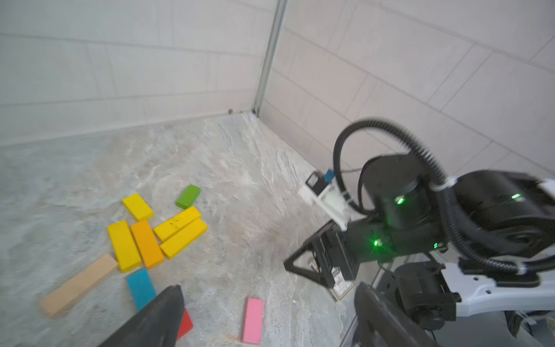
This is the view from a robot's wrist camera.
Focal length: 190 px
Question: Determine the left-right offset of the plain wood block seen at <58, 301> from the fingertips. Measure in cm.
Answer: 29.4 centimeters left

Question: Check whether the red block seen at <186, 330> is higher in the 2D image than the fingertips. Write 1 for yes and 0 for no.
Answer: 0

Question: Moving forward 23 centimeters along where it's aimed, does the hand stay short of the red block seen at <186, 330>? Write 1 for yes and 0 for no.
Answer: 0

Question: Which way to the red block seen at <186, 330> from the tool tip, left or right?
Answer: left

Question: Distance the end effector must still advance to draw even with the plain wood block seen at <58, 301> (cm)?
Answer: 10.7 centimeters

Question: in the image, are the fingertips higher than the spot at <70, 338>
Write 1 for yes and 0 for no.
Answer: 1

